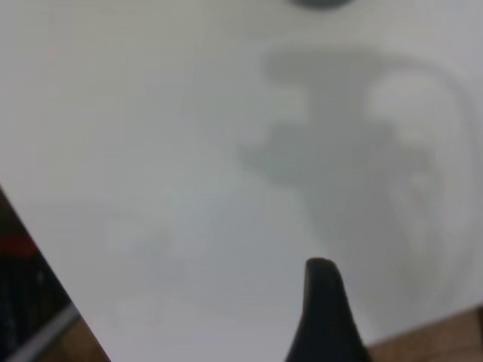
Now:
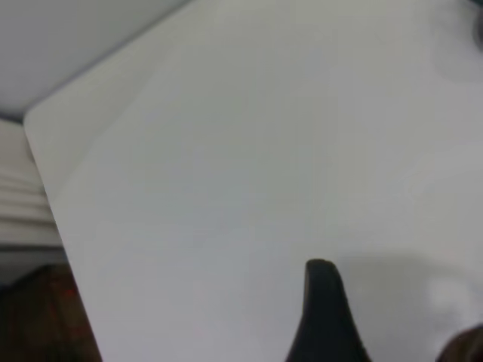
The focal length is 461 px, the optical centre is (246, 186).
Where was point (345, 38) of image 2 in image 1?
out of view
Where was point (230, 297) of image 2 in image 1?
[232, 219]
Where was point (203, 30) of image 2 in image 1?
out of view
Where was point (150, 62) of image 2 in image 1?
out of view
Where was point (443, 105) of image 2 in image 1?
out of view
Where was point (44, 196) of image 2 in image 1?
out of view
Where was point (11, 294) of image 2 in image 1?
out of view
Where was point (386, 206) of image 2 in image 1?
[466, 86]
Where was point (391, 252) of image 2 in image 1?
[466, 154]
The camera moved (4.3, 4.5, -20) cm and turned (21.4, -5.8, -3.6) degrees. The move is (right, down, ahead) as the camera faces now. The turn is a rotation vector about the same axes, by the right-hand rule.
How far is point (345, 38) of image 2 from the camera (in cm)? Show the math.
Match in image 1: out of view, so can't triangulate
Estimated depth ≈ 58.9 cm
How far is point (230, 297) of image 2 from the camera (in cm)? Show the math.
Match in image 1: (232, 219)
Lens distortion: small
Without the rotation = (232, 219) rotated by (-21.4, 5.8, 3.6) degrees = (272, 407)
Parallax in y = 407 - 297 = 110 px
Pixels from centre = 407 - 186 = 221 px
Depth = (focal length * move down - pixels from centre * move ahead) / parallax = (461 * 4.5 - 221 * (-20)) / 110 = (2074.5 - (-4420)) / 110 = 6494.5 / 110 = 59.0 cm
